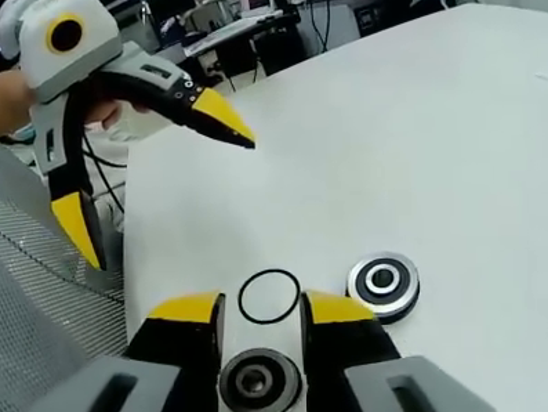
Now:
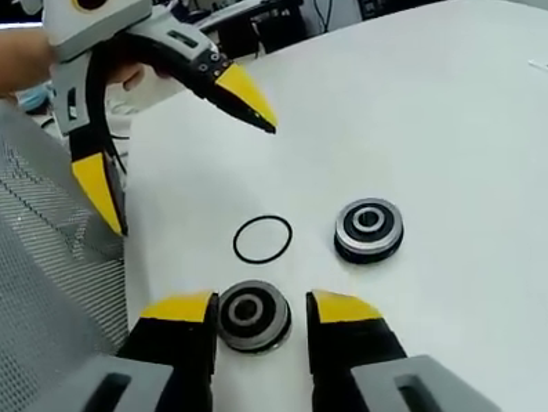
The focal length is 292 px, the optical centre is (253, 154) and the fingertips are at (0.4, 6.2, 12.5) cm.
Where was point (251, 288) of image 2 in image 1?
[259, 357]
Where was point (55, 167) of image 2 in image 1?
[47, 209]
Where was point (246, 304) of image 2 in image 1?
[254, 375]
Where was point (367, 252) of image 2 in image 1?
[382, 314]
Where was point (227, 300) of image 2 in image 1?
[234, 368]
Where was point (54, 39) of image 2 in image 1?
[32, 82]
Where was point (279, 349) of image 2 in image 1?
out of view
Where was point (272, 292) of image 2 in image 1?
[280, 360]
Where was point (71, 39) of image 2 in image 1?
[47, 81]
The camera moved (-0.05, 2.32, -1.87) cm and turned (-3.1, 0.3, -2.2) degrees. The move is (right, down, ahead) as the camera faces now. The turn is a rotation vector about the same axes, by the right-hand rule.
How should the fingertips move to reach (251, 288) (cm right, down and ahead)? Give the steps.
In image 1: (259, 357)
Lens distortion: too large to triangulate
Depth: about 14.9 cm
Right of the camera: about -0.1 cm
Down from the camera: about 7.3 cm
Offset = (right, down, depth) - fingertips = (-0.1, 7.3, 14.9) - (0.4, 6.2, 12.5) = (-0.5, 1.1, 2.4) cm
Between the fingers? no
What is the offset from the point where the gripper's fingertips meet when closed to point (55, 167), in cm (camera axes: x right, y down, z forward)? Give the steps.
In image 1: (47, 209)
Lens distortion: too large to triangulate
Depth: about 25.6 cm
Right of the camera: about -20.8 cm
Down from the camera: about 1.4 cm
Offset = (right, down, depth) - fingertips = (-20.8, 1.4, 25.6) - (0.4, 6.2, 12.5) = (-21.2, -4.8, 13.1) cm
Between the fingers? no
